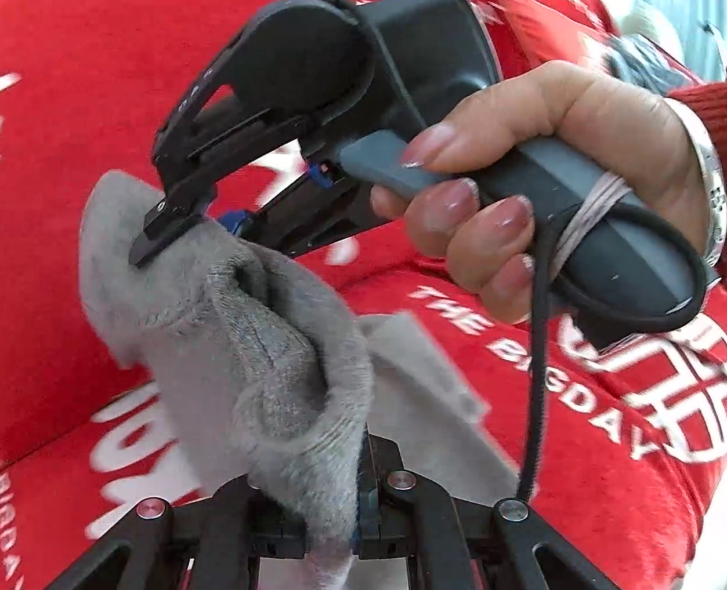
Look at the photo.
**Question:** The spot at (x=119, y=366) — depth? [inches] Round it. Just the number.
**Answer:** 12

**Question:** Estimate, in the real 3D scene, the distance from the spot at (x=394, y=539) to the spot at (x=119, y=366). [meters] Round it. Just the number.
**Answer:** 0.35

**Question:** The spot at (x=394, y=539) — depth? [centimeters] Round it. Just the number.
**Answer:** 7

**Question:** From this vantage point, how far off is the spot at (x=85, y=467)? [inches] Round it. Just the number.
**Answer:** 11

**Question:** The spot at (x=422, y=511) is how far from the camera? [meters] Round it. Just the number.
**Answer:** 0.07

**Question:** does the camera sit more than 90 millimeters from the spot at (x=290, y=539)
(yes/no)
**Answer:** no

